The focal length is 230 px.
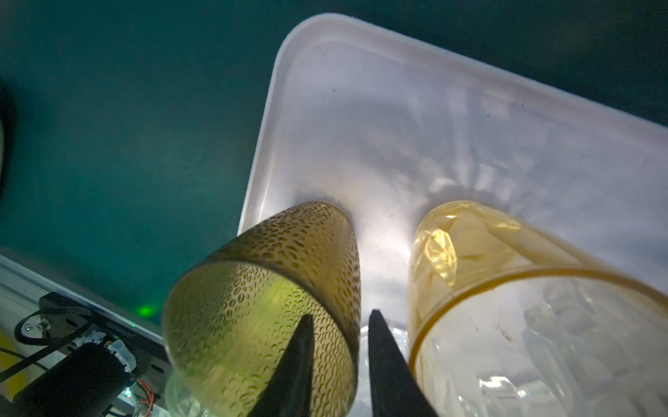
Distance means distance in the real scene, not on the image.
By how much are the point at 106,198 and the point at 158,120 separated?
0.096 metres

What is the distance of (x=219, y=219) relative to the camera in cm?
19.5

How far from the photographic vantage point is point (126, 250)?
8.87 inches

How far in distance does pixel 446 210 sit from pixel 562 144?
0.229ft

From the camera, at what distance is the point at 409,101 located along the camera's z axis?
0.469 ft

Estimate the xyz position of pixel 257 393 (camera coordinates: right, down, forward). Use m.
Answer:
(-0.033, 0.080, 0.100)

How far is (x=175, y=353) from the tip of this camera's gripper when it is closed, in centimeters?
6.1

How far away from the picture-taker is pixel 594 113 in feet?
0.414

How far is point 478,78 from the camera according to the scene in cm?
13.3

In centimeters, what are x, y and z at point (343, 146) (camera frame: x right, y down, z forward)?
(0.6, -2.8, 15.7)

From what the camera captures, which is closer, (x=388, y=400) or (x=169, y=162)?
(x=388, y=400)

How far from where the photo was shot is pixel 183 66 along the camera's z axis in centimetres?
16.9

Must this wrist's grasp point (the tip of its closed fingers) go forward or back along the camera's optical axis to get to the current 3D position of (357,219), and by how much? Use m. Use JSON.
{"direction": "forward", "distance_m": 0.074}

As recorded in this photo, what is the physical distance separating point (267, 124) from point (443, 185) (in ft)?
0.402

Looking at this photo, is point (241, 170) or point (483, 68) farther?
point (241, 170)

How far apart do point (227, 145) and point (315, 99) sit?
0.248ft

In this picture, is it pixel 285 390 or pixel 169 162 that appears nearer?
pixel 285 390

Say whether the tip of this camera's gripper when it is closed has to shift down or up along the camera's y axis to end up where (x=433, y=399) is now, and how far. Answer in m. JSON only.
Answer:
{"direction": "down", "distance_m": 0.095}

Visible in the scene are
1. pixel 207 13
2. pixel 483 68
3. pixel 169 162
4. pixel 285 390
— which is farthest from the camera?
pixel 169 162

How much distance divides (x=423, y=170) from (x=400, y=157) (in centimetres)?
1.6

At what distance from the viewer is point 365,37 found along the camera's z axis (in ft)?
0.455

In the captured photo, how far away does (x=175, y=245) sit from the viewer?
0.212 metres

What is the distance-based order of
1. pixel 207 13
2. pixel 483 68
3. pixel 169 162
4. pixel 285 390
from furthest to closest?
1. pixel 169 162
2. pixel 207 13
3. pixel 483 68
4. pixel 285 390

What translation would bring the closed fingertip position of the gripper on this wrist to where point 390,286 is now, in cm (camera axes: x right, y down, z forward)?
(4.3, 1.6, 8.2)

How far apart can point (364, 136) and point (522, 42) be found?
0.096m

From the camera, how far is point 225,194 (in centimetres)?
18.7

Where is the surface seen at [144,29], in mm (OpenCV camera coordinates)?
(-137, -108, 168)
